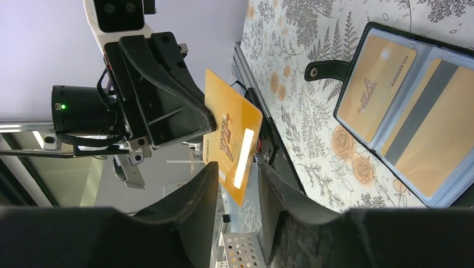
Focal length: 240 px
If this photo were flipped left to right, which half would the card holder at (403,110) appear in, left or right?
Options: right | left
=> left
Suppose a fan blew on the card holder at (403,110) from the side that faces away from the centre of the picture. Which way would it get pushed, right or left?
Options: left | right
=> left
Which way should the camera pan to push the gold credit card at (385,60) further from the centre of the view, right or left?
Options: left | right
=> left
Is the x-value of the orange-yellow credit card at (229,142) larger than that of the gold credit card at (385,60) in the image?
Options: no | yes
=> no
